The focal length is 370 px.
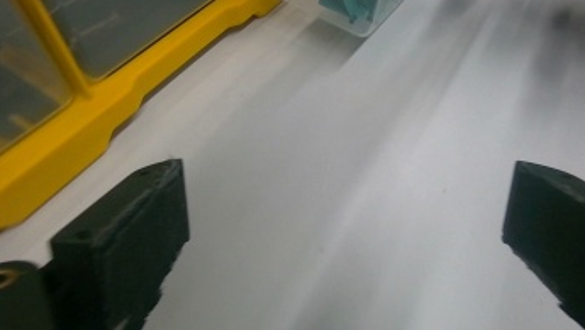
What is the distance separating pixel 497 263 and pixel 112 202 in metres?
0.165

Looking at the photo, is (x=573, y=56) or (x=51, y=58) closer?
(x=51, y=58)

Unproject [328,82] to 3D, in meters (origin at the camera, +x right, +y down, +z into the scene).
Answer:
(0.023, -0.052, 0.229)

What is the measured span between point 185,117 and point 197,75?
34mm

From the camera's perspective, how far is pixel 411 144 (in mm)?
204

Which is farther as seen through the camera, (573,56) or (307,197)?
(573,56)

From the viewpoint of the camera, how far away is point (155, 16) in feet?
0.644

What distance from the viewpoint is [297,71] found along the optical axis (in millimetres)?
233

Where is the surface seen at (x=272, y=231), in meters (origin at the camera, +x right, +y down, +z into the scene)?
(-0.009, 0.031, 0.173)

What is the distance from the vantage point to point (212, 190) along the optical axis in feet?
0.607

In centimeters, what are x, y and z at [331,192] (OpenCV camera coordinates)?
(2.0, 1.4, 18.6)

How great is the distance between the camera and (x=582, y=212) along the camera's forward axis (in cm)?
6.9

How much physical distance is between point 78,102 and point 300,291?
137mm

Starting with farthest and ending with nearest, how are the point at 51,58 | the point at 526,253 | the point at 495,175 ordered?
the point at 495,175
the point at 51,58
the point at 526,253

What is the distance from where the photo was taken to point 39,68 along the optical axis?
160 mm

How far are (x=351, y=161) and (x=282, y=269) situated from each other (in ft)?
0.226

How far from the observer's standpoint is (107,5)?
172mm

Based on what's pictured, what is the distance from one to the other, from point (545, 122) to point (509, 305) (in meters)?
0.123

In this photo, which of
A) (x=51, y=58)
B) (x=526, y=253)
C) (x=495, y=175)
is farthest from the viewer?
(x=495, y=175)

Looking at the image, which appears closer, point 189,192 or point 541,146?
point 189,192

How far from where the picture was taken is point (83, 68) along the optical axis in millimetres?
177

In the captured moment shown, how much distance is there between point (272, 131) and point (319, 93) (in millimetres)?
41

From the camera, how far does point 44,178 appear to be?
0.554 ft
